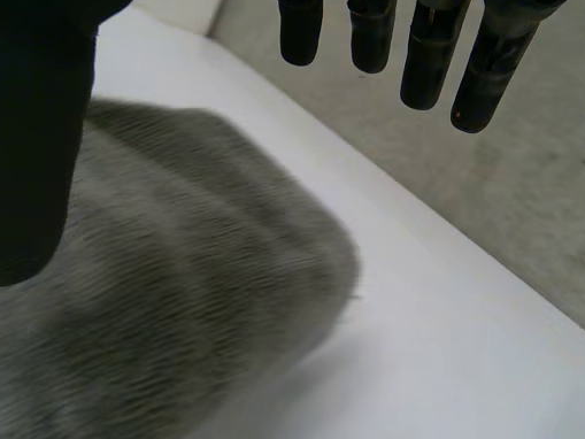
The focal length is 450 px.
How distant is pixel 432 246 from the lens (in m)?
0.54

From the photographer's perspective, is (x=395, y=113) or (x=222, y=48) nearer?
(x=395, y=113)

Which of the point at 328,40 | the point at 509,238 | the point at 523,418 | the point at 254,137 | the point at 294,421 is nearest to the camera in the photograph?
the point at 294,421

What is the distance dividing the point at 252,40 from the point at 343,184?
462 mm

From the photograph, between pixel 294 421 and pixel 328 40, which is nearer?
pixel 294 421

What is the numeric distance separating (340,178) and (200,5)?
1.729 feet

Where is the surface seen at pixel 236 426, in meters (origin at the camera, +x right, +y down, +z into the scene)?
(-0.025, 0.093, 0.199)

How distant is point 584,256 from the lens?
58.5 centimetres

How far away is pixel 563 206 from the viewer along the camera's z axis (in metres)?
0.60

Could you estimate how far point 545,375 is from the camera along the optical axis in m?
0.40

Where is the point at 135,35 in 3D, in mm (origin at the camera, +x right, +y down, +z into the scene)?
(-224, -263, 644)

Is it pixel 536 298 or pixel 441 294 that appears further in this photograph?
pixel 536 298

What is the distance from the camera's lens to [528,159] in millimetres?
617

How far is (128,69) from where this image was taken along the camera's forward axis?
19.97 inches

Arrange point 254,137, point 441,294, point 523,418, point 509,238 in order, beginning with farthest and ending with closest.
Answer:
1. point 509,238
2. point 254,137
3. point 441,294
4. point 523,418

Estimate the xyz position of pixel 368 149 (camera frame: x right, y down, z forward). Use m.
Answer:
(0.124, -0.114, 0.753)

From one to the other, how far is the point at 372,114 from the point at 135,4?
44.8 cm

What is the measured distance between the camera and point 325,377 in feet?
0.84

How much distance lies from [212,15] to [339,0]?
0.28 metres

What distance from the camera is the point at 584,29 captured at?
572mm

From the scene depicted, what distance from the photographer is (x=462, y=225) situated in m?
0.67

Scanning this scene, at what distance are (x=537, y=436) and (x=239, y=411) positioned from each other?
23.0cm

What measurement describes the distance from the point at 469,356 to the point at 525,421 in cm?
5.8
